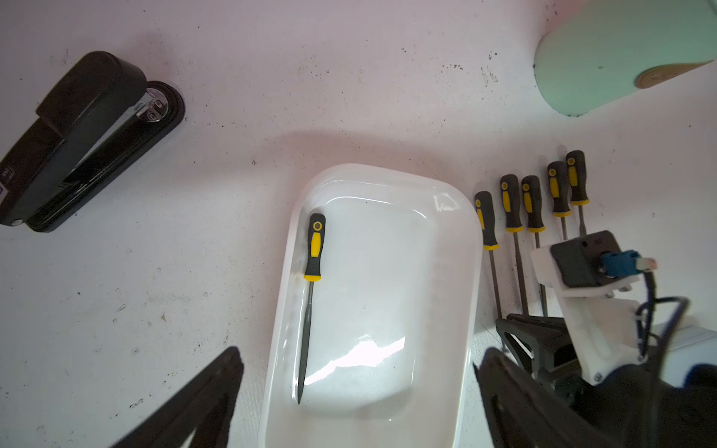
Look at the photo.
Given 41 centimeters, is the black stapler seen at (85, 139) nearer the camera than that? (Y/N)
Y
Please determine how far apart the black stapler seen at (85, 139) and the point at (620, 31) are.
46 centimeters
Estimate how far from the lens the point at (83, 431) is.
22 centimeters
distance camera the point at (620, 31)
23 centimeters
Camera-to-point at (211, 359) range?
24 centimeters
